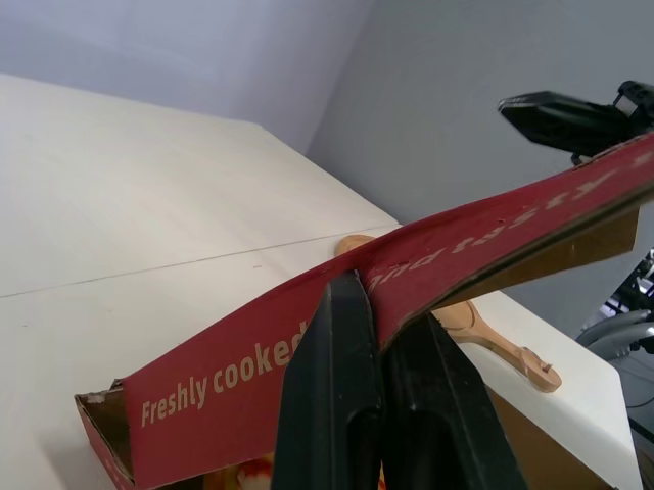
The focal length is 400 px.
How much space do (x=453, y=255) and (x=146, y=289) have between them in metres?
0.25

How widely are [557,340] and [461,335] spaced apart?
0.849 feet

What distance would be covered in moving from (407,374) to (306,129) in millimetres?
921

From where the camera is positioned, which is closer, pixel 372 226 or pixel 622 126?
pixel 622 126

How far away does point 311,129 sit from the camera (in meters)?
0.94

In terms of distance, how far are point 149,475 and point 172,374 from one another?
0.03 m

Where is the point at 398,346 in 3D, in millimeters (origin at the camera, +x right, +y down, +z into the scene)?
(11, 16, 66)

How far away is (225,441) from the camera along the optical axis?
11.5 cm

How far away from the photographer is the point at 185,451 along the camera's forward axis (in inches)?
4.91

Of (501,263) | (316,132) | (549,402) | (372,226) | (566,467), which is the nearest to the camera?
(501,263)

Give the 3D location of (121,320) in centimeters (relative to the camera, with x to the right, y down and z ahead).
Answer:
(-12.6, 4.5, 24.3)

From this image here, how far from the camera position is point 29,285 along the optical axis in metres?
0.23

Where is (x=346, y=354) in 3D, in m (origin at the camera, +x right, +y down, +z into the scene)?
(0.003, 0.017, 0.064)

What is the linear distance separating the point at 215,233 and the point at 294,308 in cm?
29.3

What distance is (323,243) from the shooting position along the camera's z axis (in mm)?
482

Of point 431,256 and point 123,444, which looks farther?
point 123,444

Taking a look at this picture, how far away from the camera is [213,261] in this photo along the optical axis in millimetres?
343

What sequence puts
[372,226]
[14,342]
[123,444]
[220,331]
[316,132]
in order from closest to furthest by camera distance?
[220,331], [123,444], [14,342], [372,226], [316,132]

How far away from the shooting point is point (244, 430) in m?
0.11

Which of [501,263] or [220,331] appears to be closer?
[501,263]

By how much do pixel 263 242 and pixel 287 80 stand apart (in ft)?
1.81

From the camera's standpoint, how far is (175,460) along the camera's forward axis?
4.99 inches

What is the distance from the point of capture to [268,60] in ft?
2.60
